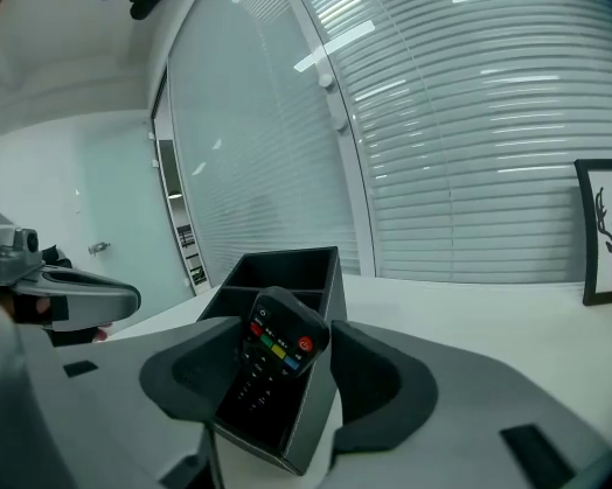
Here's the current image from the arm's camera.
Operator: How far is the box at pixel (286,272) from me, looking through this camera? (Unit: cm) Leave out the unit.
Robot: 21.4
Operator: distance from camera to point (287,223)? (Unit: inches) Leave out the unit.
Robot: 20.3
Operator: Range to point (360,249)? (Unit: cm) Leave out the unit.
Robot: 37.7
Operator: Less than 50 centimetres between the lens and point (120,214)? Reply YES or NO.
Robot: NO.
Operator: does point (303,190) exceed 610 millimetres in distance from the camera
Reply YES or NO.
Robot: NO.
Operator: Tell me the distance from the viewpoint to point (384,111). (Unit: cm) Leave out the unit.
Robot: 27.4
